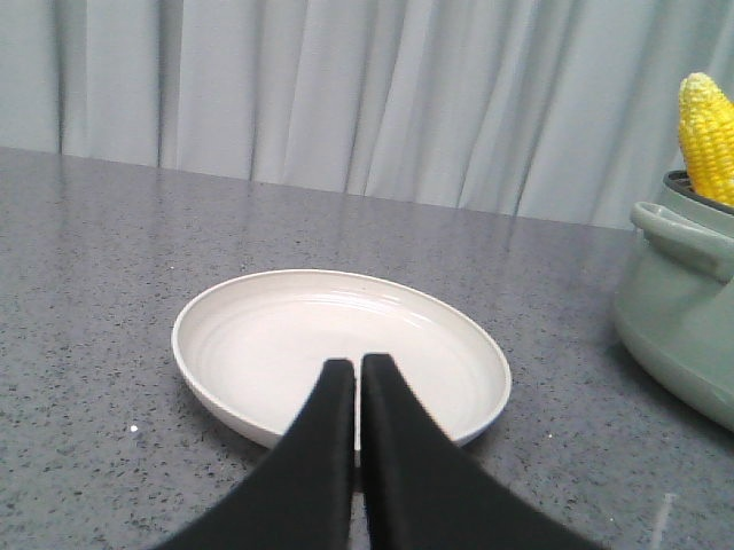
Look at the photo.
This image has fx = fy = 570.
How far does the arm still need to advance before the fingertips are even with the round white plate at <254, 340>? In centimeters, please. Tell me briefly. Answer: It's 21.6 cm.
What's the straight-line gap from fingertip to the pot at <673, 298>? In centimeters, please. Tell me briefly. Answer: Around 31.4 cm to the pot at <673, 298>.
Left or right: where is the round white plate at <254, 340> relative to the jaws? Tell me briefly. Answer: Pretty sure it's left.
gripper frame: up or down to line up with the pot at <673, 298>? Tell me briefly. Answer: Shift down.
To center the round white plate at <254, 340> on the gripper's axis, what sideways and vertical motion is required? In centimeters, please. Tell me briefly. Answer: Move 6.0 cm left and 11.5 cm down.
